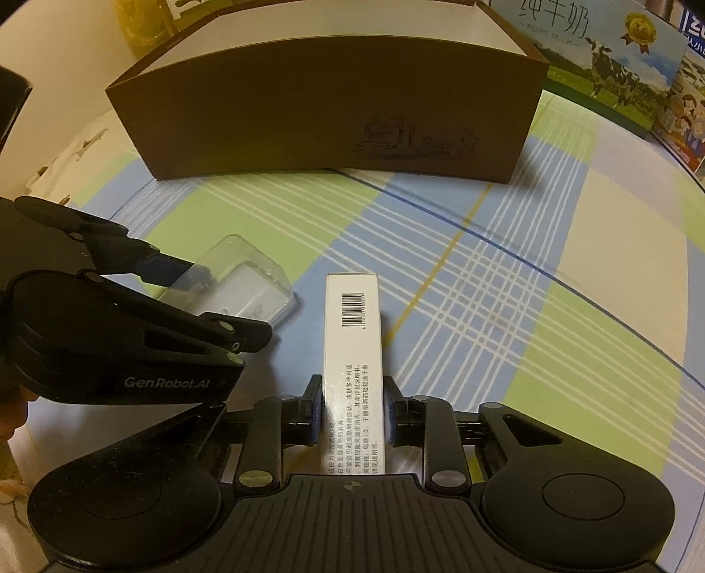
Question: I need the actual distance from pixel [299, 355] to pixel [488, 209], not the on-screen one. (Unit: millimetres) Answer in a sentence.
Answer: The estimated distance from pixel [488, 209] to pixel [299, 355] is 177 mm.

Question: Quick check: how far is pixel [226, 140] from pixel [484, 368], in millimetres? Answer in a sentence.
Answer: The segment joining pixel [226, 140] and pixel [484, 368] has a length of 256 mm.

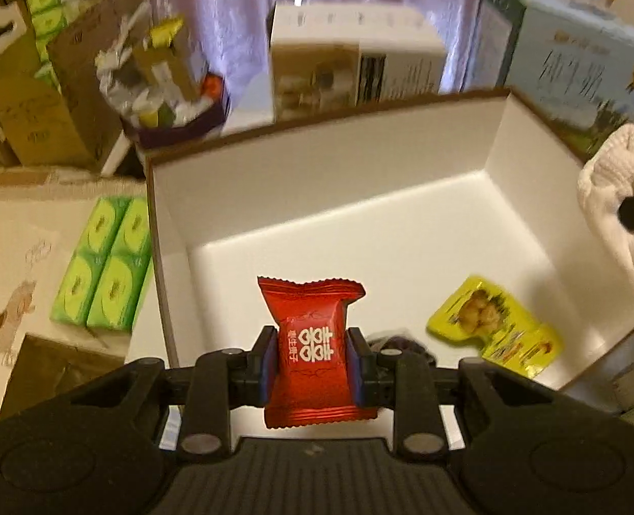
Question: I need the actual distance from pixel [42, 264] to pixel [160, 219], not the on-screen one. (Unit: millimetres) Answer in a sentence.
Answer: The estimated distance from pixel [160, 219] to pixel [42, 264] is 649 mm.

Question: Quick check: how far is pixel [483, 50] from pixel [188, 66], in millimetres? Answer in a sentence.
Answer: The segment joining pixel [483, 50] and pixel [188, 66] has a length of 697 mm.

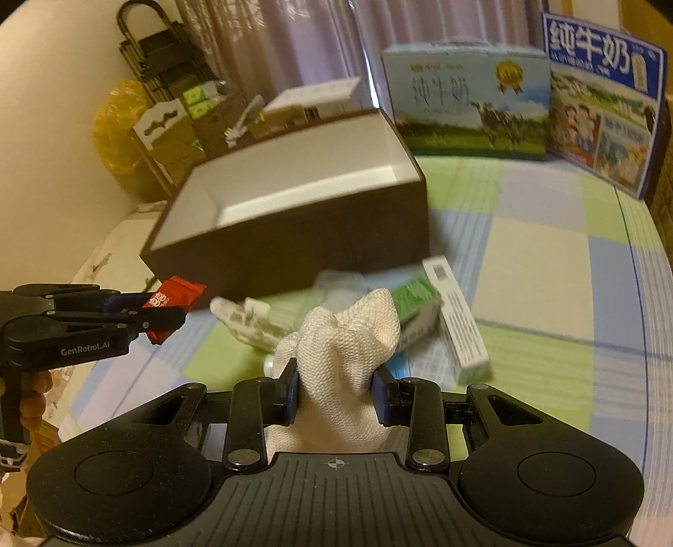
Question: I need the actual distance from pixel [291, 146] to pixel [598, 362], not the on-screen one. (Unit: millimetres) Answer in a sentence.
Answer: The estimated distance from pixel [598, 362] to pixel [291, 146] is 529 mm.

Question: Quick check: how far is pixel [518, 172] from pixel [479, 353], in millimetres? Answer in a sentence.
Answer: The segment joining pixel [518, 172] and pixel [479, 353] has a length of 372 mm.

